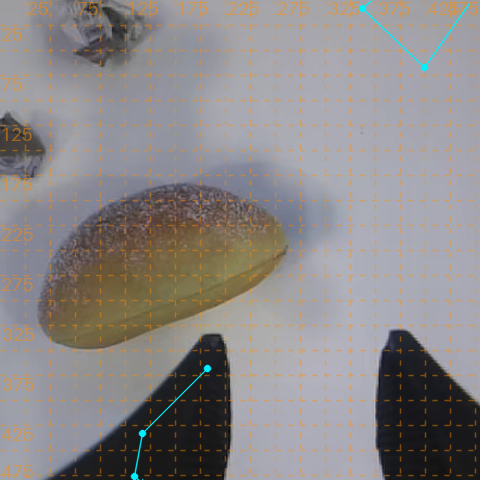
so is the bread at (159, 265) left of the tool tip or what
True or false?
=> True.
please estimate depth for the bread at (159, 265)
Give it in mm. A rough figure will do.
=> 251
